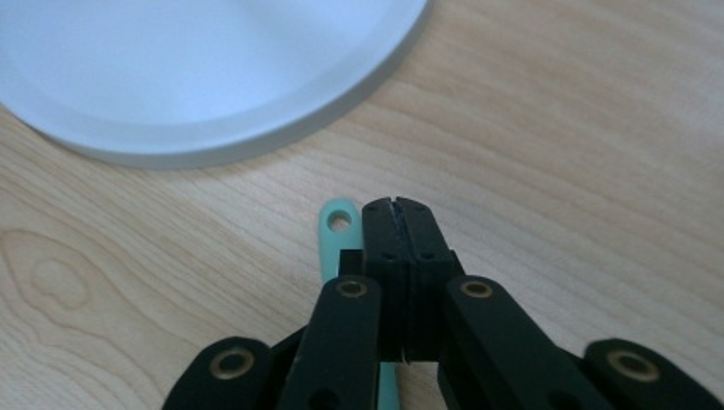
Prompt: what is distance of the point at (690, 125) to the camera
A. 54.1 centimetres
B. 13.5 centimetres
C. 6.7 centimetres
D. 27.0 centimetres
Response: B

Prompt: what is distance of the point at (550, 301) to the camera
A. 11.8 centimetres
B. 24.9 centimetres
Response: A

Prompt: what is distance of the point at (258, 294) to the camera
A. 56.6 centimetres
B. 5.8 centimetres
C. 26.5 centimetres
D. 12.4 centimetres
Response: D

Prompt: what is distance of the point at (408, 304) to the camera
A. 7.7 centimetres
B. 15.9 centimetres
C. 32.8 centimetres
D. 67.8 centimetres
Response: A

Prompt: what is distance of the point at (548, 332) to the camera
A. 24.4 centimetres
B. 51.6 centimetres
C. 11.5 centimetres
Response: C

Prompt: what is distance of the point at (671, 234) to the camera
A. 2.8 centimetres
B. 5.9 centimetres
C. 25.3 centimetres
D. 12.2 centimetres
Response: D

